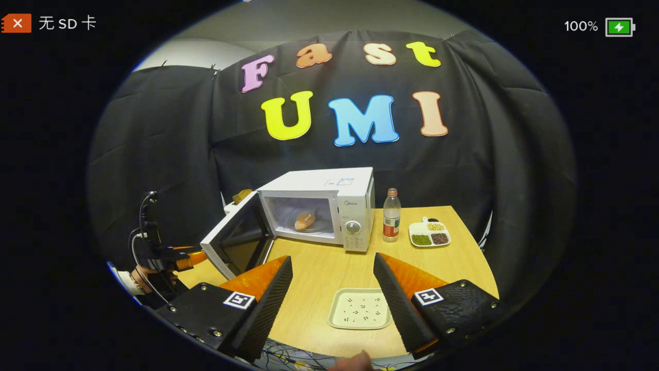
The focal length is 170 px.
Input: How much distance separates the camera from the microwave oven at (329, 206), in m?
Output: 0.489 metres
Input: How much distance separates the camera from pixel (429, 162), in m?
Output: 0.711 metres
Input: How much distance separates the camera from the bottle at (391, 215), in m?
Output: 0.488 metres
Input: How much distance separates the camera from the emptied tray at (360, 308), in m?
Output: 0.285 metres
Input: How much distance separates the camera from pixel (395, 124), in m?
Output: 0.708 metres
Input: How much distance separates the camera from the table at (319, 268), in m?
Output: 0.449 metres
